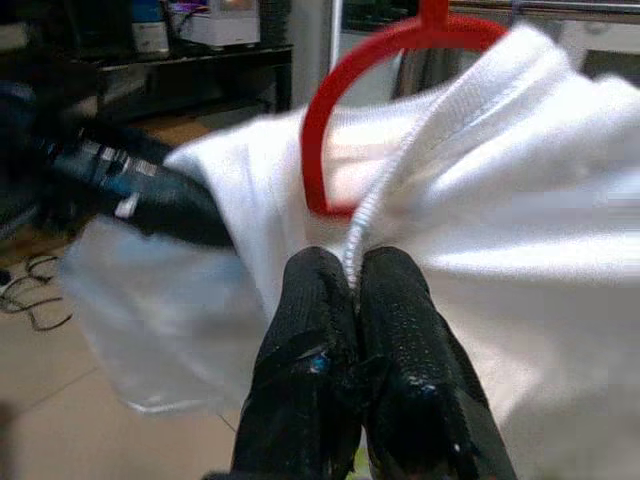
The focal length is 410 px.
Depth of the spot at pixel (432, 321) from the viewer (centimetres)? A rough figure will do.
About 7 cm
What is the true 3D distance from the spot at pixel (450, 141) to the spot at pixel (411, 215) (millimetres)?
About 19 mm
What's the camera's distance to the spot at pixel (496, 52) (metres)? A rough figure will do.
About 0.08 m
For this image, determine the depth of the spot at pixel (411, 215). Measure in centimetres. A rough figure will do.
About 10 cm
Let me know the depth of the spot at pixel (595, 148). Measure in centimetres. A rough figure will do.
About 9 cm
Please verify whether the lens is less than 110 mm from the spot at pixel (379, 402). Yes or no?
Yes
